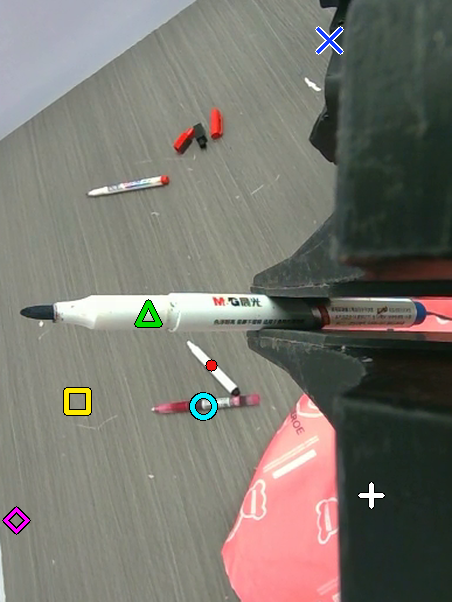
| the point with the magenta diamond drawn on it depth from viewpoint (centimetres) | 50.9 |
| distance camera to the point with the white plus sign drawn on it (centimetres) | 3.3 |
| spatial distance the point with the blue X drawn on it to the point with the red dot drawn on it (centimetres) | 42.8 |
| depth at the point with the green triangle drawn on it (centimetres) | 10.9 |
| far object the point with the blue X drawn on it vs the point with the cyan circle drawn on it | point with the blue X drawn on it |
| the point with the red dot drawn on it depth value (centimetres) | 47.4 |
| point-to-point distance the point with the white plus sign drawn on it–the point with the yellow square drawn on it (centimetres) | 54.3 |
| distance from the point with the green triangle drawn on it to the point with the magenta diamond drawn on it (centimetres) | 52.2 |
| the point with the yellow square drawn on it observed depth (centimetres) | 53.3 |
